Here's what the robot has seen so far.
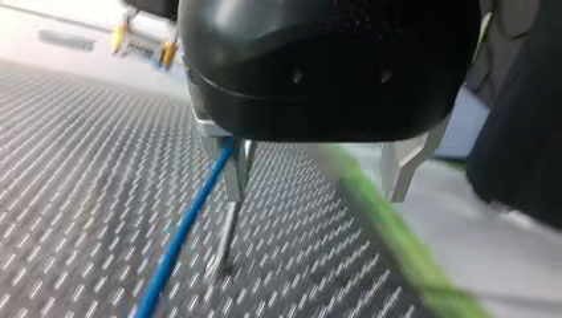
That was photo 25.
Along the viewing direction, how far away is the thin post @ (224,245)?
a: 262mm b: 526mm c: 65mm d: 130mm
a
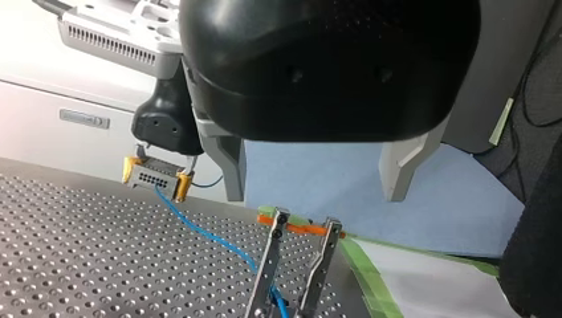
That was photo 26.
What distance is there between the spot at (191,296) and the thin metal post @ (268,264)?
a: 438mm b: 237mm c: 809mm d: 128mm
b
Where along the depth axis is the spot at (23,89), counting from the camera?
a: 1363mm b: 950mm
b
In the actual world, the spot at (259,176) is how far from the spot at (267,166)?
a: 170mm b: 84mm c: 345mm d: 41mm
d
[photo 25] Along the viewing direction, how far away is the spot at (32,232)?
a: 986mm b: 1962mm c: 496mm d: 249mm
d
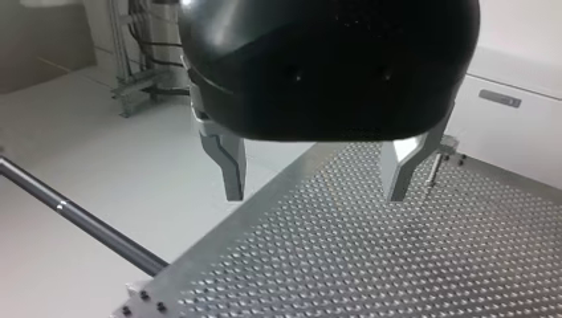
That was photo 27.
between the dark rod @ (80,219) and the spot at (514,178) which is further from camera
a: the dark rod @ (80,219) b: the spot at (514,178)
b
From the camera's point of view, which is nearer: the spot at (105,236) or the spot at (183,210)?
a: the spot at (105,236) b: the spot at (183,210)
a
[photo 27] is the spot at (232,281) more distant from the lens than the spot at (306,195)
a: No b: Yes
a
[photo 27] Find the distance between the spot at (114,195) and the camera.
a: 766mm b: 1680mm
b
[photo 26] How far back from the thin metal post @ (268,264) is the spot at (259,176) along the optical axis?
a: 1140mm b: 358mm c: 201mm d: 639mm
d
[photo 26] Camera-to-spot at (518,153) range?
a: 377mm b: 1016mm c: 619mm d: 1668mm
b
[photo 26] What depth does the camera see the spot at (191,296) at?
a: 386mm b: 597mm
a
